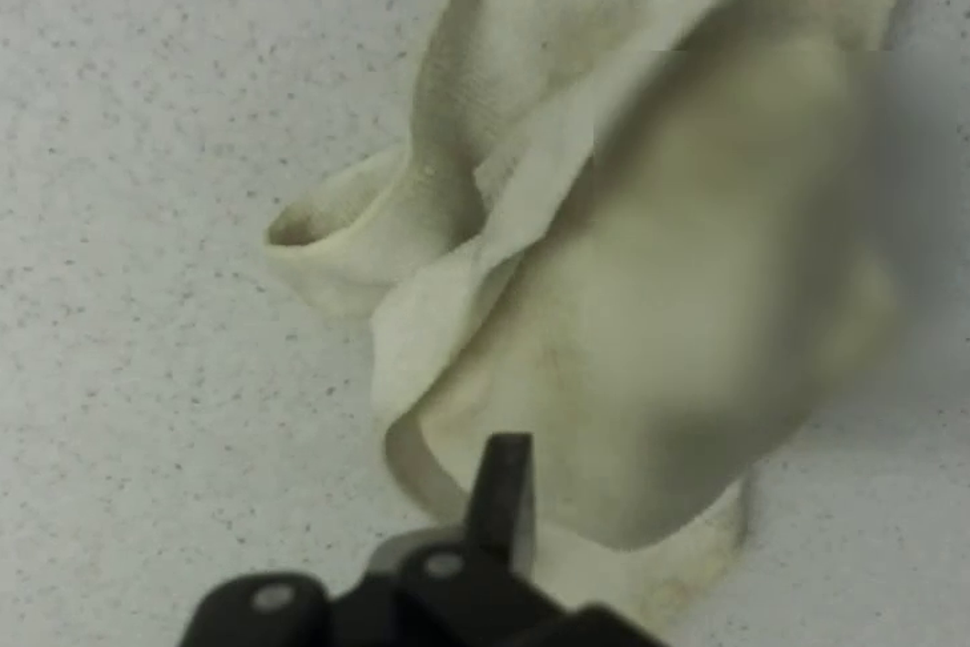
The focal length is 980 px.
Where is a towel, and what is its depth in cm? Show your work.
Pixel: (602, 260)
Edge pixels: (439, 17), (890, 332)
Apparent size = sqrt((890 - 439)**2 + (332 - 17)**2) = 550 px
True size ~ 13.3 cm
Distance = focal length * true size / apparent size = 980 * 13.3 / 550 = 23.7 cm
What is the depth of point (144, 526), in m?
0.302
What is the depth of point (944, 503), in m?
0.346
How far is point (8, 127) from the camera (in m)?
0.234
